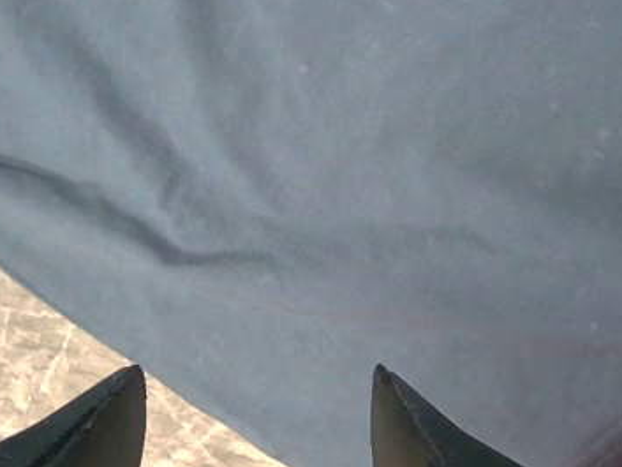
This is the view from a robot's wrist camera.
> Okay, how far behind the spot at [592, 346] does the spot at [4, 259] sit? (in inches) Round it.
3 inches more distance.
> How far back from the lens is the spot at [177, 20]? (in inches) Round it.
Depth: 9 inches.
> Who's farther from the camera here, the spot at [594, 346] or the spot at [32, 182]?
The spot at [32, 182] is the more distant one.
> Can you estimate how far the spot at [4, 259] is from the spot at [32, 182]? (in inches) Round it.
About 2 inches apart.
> Tell me the distance from the viewpoint to the spot at [152, 275]. (in inches) Round it.
About 11 inches.
> Find the depth of the spot at [127, 73]. (in inches) Round it.
Depth: 10 inches.
